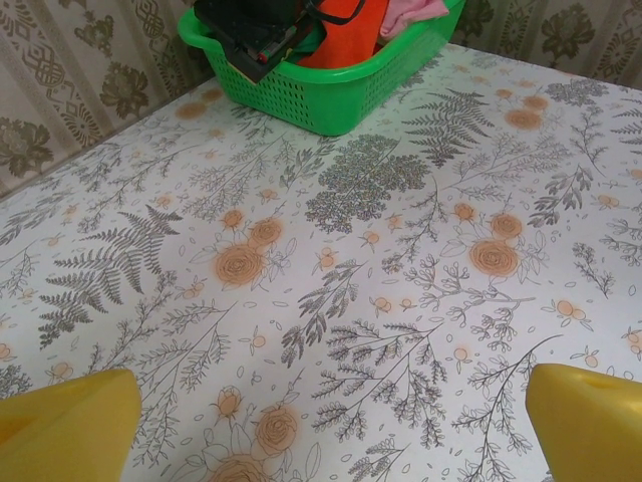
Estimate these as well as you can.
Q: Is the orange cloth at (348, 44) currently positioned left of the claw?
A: No
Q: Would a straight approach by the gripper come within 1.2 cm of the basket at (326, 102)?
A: No
